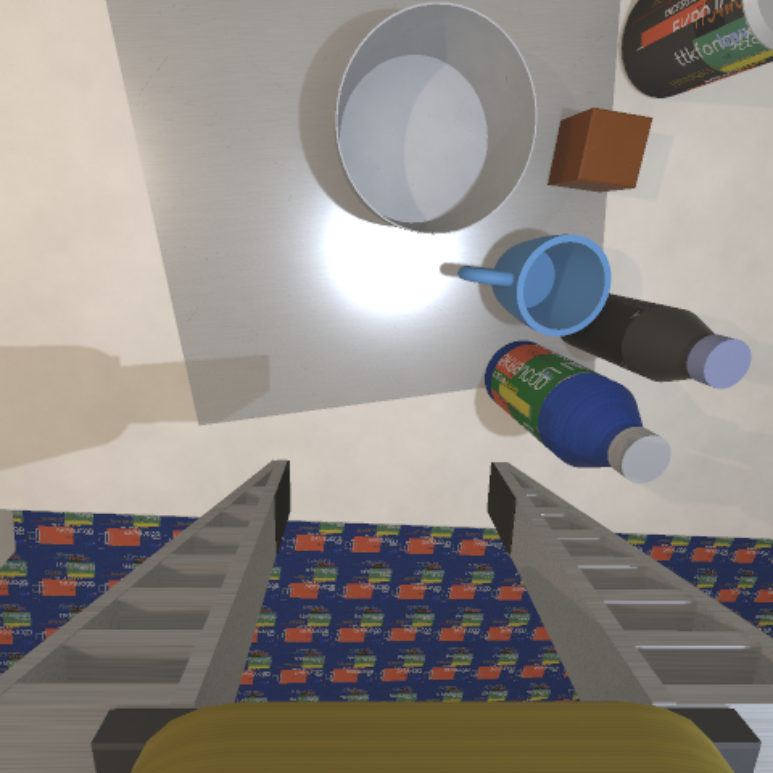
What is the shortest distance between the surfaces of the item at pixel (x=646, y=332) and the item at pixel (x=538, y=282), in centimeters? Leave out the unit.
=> 0.8
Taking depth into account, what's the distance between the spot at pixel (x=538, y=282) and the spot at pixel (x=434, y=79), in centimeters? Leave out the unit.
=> 17.1
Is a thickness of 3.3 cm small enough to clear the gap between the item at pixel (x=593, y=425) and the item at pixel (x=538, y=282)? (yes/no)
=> No.
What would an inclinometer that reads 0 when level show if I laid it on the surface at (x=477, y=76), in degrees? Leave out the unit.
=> 79
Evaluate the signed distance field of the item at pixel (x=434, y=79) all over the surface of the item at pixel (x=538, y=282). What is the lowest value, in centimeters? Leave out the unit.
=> 3.0
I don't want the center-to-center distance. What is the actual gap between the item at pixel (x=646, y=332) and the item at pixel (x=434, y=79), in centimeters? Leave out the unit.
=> 11.7
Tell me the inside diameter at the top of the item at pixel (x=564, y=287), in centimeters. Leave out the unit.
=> 6.1
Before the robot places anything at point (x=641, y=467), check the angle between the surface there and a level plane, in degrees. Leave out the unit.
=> 0
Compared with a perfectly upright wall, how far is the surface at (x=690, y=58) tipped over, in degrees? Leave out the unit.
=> 0
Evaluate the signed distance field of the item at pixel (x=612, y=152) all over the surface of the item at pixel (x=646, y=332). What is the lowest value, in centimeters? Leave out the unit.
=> 7.7
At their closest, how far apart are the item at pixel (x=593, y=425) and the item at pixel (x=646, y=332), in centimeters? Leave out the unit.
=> 1.7
